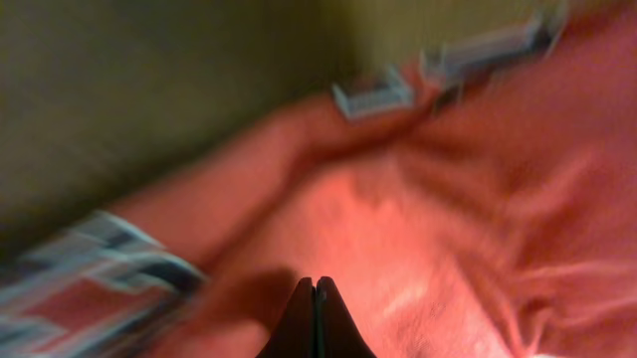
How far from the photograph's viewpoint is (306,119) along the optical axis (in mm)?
131

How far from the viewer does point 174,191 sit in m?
0.106

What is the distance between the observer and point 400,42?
17.7 centimetres

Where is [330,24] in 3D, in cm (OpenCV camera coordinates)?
(0.5, -7.3, 15.2)

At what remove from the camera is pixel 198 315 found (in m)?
0.101

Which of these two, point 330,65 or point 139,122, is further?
point 330,65

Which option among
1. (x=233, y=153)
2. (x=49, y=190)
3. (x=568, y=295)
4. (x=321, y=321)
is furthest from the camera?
(x=568, y=295)

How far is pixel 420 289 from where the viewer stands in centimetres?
13.9

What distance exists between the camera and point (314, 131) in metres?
0.131

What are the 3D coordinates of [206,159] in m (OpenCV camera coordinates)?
(-0.041, -0.007, 0.116)

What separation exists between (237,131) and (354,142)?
4.8cm

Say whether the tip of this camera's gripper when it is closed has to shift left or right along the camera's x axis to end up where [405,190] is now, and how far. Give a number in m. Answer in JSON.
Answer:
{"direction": "right", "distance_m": 0.037}

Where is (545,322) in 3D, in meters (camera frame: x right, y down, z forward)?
(0.105, 0.067, 0.149)

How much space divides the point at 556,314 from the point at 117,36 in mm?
211

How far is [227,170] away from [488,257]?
11.7 centimetres

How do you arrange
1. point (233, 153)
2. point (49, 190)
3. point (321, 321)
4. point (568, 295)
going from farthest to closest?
point (568, 295), point (233, 153), point (49, 190), point (321, 321)

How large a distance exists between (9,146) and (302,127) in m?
0.090

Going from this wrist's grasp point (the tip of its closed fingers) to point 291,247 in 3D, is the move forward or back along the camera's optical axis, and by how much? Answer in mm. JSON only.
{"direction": "forward", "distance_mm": 22}

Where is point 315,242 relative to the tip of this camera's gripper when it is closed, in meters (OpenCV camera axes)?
(-0.001, -0.010, 0.027)

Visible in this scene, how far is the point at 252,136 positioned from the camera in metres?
0.123

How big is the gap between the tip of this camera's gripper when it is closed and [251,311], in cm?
2.7

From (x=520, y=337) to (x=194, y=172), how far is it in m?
0.163

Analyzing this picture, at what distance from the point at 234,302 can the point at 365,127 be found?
85mm

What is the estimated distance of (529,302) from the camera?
14.7 cm

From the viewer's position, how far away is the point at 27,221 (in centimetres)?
9.0
